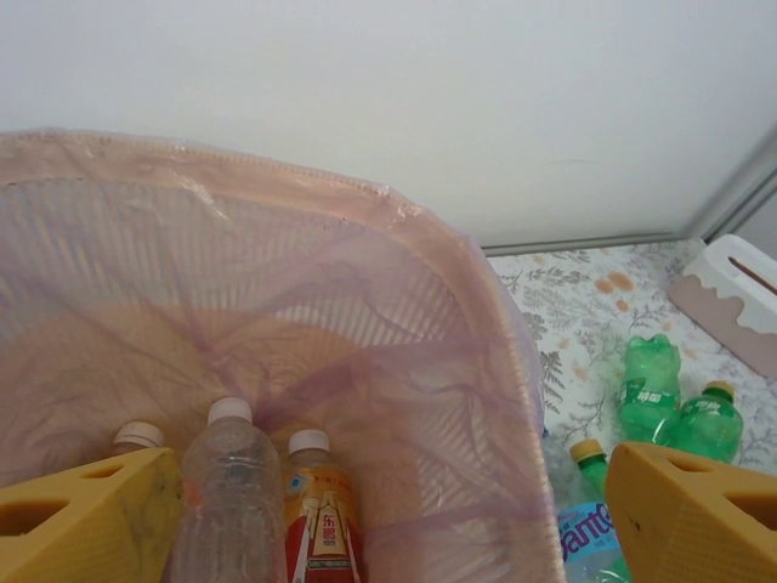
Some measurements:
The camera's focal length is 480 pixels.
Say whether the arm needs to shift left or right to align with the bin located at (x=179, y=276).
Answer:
Left
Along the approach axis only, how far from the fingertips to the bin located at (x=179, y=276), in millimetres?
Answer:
165mm
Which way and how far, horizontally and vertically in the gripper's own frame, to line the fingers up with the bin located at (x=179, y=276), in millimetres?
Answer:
Left by 114mm, down by 31mm
